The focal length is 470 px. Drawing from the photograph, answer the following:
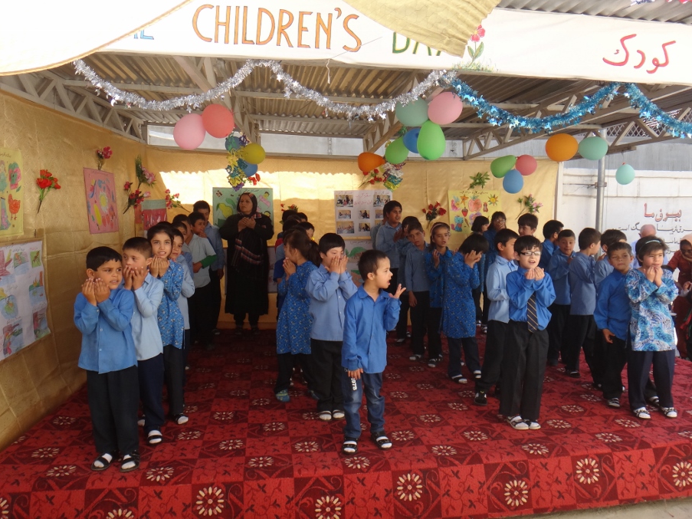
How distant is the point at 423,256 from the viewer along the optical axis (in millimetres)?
4457

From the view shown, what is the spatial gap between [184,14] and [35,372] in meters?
2.52

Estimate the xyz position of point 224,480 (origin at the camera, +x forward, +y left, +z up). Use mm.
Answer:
(2333, 609, -1104)

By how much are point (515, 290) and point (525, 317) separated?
182 mm

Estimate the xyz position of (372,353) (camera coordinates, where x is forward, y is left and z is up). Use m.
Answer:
(2.62, -0.15, -0.53)

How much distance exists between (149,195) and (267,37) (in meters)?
3.59

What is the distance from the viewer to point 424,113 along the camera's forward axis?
3.73 meters

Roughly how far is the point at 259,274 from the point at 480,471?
346 cm

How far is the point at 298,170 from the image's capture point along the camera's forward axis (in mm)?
5874

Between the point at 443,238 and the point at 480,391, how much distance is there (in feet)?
4.43

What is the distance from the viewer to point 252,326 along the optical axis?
549 centimetres

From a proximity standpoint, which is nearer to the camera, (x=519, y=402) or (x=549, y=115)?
(x=519, y=402)

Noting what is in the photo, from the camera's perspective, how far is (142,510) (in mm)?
2253

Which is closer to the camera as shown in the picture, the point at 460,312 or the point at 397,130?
the point at 460,312

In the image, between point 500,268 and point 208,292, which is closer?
point 500,268

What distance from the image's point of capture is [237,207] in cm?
522

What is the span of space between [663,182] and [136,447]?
10.1 m

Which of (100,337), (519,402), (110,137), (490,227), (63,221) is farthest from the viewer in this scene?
(490,227)

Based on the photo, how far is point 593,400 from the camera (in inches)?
134

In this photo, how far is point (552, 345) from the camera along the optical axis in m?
4.20

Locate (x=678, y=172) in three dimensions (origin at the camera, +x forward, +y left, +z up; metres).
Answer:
(8.98, -6.47, 1.70)

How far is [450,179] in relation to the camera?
20.4 ft

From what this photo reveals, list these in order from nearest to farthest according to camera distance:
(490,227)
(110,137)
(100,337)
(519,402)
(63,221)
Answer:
1. (100,337)
2. (519,402)
3. (63,221)
4. (110,137)
5. (490,227)
